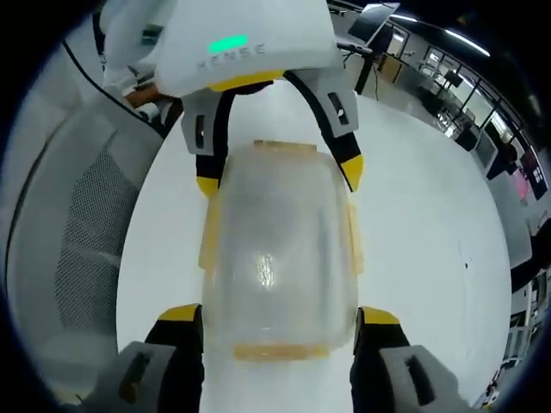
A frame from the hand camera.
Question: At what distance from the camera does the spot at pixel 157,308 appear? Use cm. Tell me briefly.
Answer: Its depth is about 15.5 cm.

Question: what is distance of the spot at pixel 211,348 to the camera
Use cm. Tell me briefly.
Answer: 13.4 cm.

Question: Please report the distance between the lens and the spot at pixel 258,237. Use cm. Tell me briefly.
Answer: Roughly 16.3 cm.

